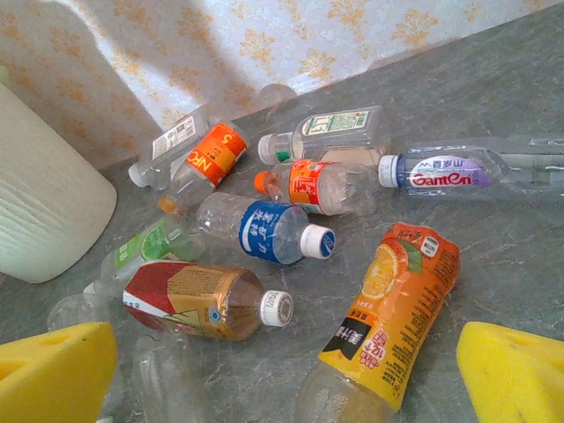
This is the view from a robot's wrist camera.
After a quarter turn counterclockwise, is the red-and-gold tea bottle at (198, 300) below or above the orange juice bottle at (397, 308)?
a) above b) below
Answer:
b) below
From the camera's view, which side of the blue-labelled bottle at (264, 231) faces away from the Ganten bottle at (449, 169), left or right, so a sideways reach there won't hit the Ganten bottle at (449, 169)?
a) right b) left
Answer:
b) left
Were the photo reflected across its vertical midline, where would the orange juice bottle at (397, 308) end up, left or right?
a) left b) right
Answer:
a) left
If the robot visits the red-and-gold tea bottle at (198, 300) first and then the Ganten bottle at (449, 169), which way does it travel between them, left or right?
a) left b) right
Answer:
b) right
